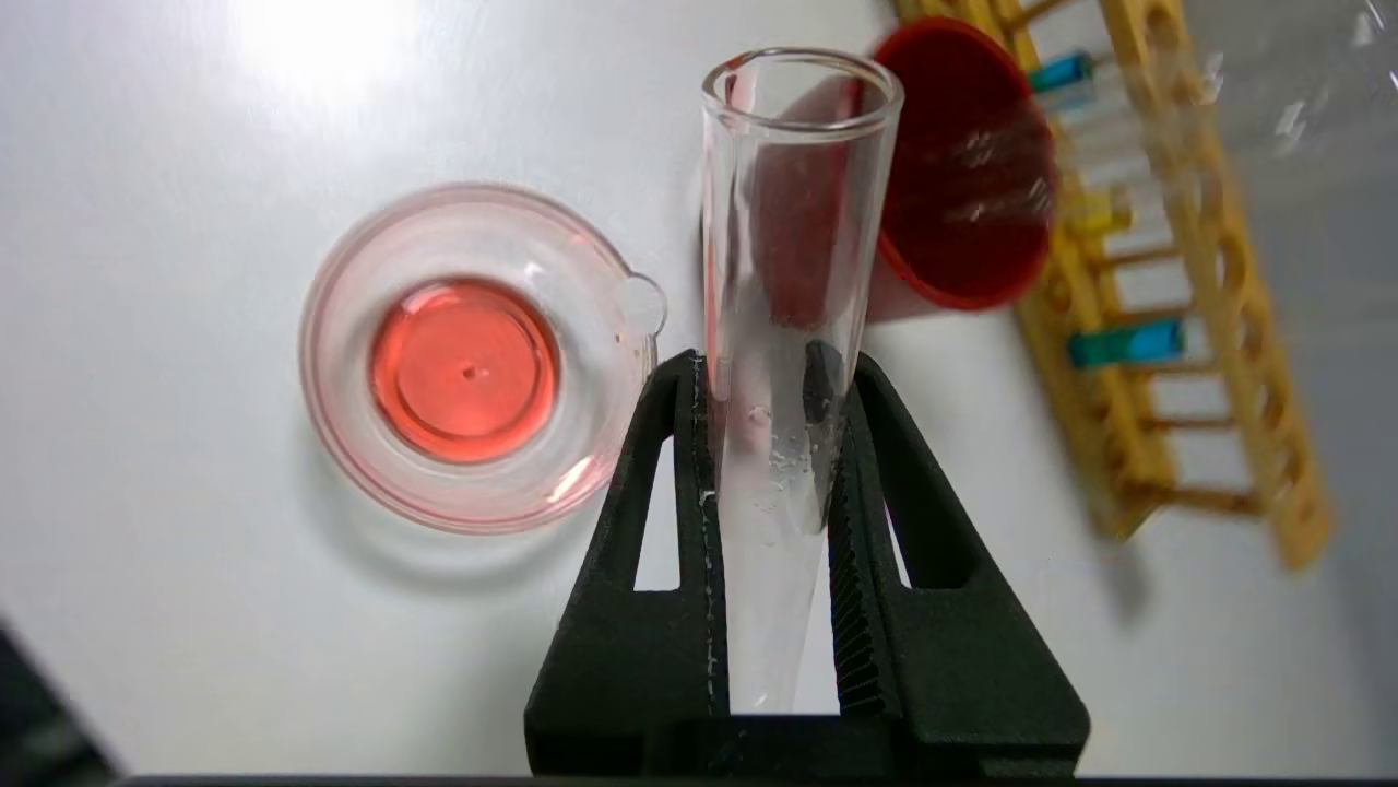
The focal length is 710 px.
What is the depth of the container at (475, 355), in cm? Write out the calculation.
Physical size ≈ 10.5 cm
Edges: (406, 517), (536, 194)
Size in pixels = √((536 − 406)² + (517 − 194)²) = 348 px
Depth = focal length × physical size ÷ size in pixels = 710 × 10.5 ÷ 348 = 21.4 cm
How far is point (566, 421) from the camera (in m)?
0.229
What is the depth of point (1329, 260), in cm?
41.4
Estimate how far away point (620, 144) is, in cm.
24.1
